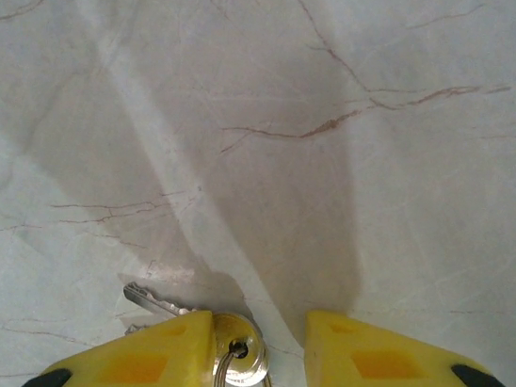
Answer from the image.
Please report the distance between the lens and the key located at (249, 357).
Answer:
0.095 metres
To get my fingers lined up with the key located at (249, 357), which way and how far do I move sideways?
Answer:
left 0.002 metres
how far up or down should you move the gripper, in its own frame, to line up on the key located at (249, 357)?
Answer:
down 0.009 metres
